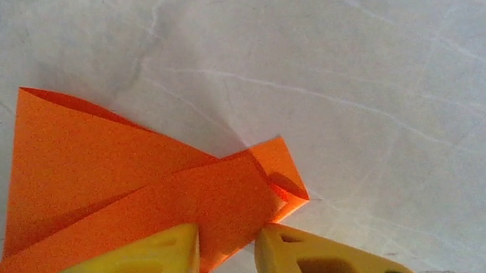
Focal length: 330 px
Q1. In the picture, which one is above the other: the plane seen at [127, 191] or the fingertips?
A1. the plane seen at [127, 191]

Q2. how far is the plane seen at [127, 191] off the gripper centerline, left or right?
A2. left: 2.9 centimetres

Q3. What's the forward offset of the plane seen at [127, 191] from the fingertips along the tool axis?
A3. approximately 0.7 centimetres

